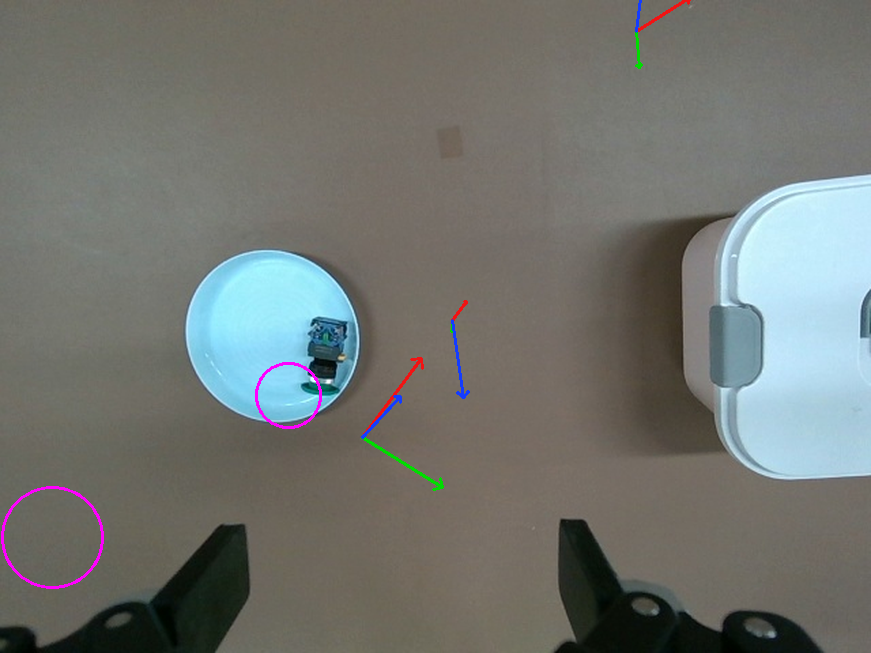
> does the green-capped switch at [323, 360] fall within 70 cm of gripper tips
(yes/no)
yes
